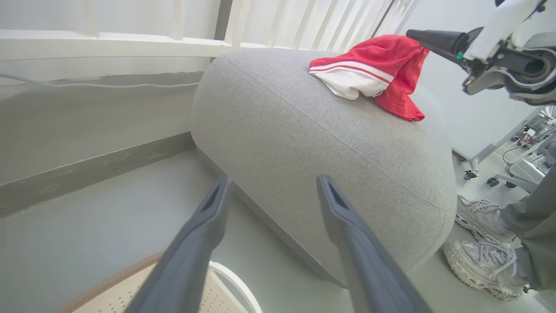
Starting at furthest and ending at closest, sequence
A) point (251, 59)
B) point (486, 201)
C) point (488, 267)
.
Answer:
point (486, 201) → point (488, 267) → point (251, 59)

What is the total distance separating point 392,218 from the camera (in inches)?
12.44

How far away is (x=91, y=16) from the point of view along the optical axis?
0.402 metres

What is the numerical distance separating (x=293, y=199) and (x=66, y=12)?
1.967 ft

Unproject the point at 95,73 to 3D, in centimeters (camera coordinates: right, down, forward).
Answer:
(-61.1, -30.3, 66.7)

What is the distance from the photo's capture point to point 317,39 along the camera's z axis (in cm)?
107.5

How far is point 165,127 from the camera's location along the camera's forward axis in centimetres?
59.0

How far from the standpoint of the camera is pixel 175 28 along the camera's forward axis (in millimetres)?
552

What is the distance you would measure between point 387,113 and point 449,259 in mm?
613

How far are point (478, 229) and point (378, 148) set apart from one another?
2.976 feet

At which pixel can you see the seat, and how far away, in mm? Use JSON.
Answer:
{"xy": [312, 139], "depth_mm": 352}

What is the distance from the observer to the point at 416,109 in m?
0.437

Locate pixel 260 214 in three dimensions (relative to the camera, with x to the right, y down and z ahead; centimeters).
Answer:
(-4.4, 11.2, 47.6)

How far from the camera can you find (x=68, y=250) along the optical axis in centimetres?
36.2

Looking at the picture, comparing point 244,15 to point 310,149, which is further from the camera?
point 244,15

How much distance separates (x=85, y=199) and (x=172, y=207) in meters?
0.178

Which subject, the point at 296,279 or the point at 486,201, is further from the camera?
the point at 486,201

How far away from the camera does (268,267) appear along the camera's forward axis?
0.491 meters
